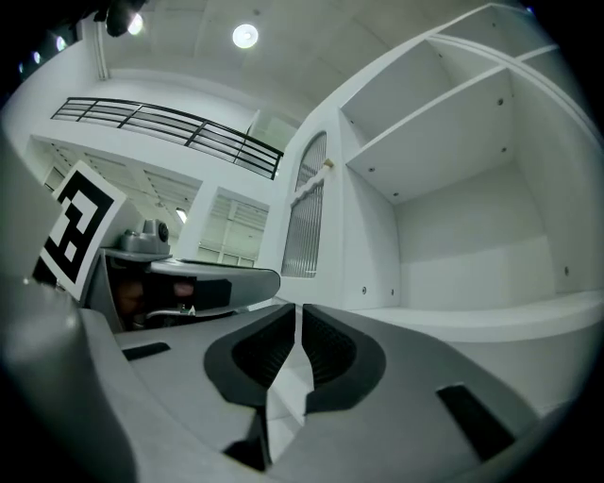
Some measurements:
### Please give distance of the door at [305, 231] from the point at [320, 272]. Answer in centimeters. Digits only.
13.5

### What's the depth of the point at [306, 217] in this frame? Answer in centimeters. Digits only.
37.8

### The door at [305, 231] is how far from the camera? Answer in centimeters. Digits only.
36.1

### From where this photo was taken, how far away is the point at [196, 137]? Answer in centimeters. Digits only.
177.8

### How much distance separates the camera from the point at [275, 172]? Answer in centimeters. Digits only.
237.6

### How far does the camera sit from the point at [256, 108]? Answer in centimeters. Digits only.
264.9

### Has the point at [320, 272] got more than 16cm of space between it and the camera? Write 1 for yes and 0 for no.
1

